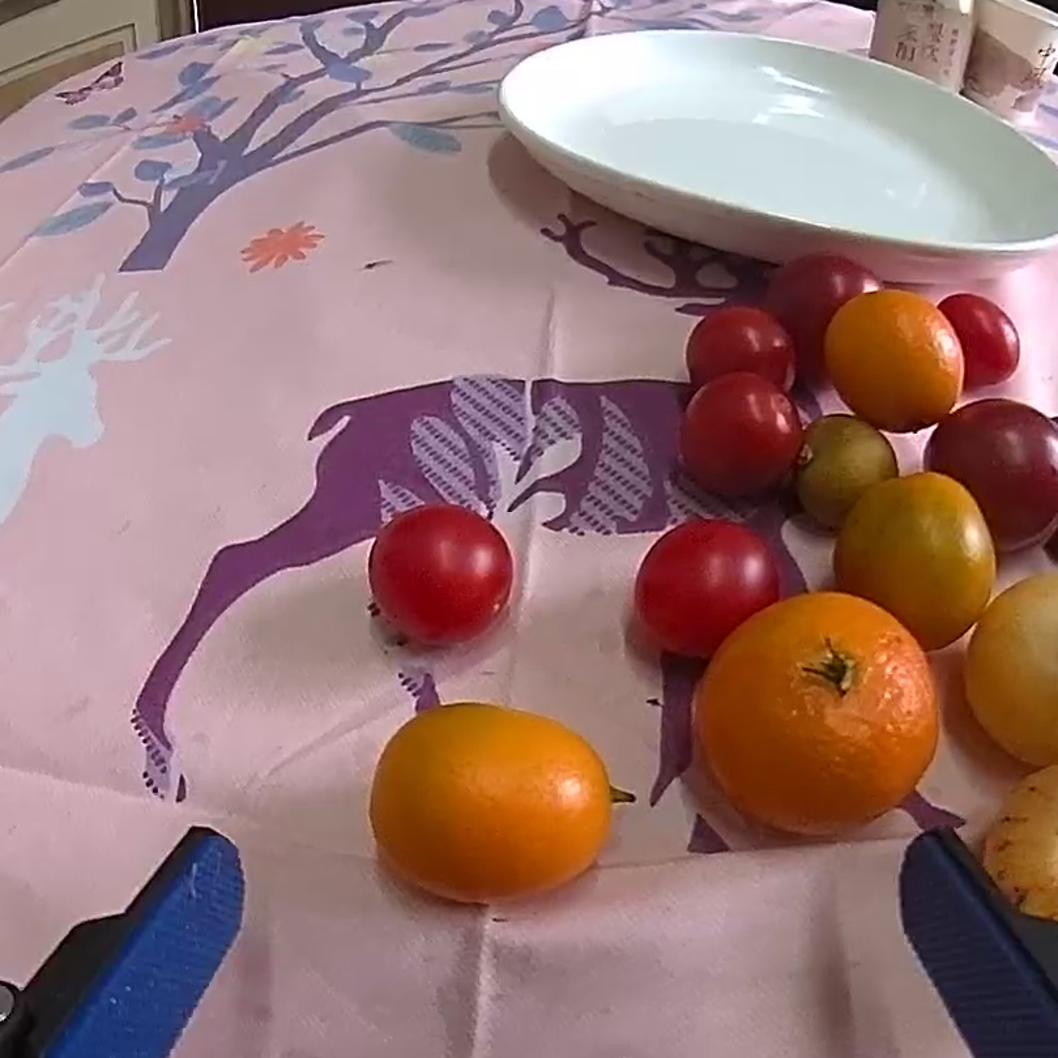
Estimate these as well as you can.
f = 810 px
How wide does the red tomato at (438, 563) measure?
roughly 2.9 cm
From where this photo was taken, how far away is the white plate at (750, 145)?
roughly 32.1 cm
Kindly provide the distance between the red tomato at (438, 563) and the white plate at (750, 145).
roughly 28.6 cm
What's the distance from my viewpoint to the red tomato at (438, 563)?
roughly 15.7 cm
